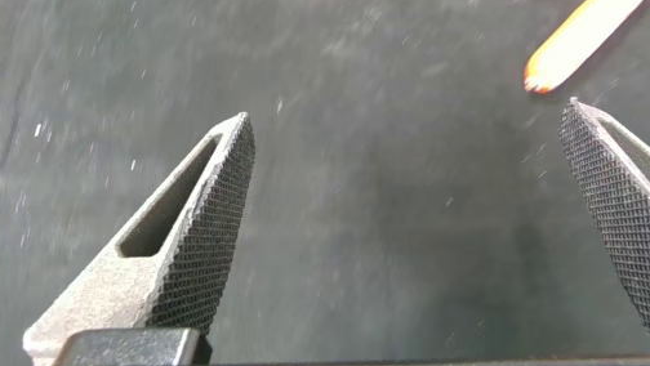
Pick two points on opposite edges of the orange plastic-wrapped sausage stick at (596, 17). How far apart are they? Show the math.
Real span: about 3.0 cm
Edge pixels: (582, 3), (612, 33)
Span in the image = sqrt((612 - 582)^2 + (33 - 3)^2) = 42 px
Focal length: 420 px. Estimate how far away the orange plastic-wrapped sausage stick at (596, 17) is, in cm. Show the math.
Distance = focal length * real span / span in the image = 420 * 3.0 / 42 = 30.0 cm
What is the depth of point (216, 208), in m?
0.100
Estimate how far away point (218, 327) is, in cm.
23.5
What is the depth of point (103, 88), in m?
0.294
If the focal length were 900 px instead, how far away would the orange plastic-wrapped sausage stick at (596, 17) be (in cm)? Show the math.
Distance = focal length * real span / span in the image = 900 * 3.0 / 42 = 64.3 cm
